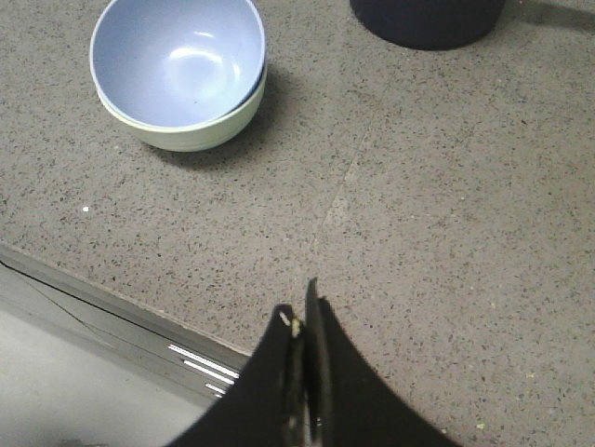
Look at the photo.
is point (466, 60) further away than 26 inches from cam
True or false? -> false
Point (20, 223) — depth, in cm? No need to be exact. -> 35 centimetres
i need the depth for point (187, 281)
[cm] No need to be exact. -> 32 centimetres
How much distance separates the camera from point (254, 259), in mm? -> 331 millimetres
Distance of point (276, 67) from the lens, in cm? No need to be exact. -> 43 centimetres
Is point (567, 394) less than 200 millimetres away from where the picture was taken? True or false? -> false
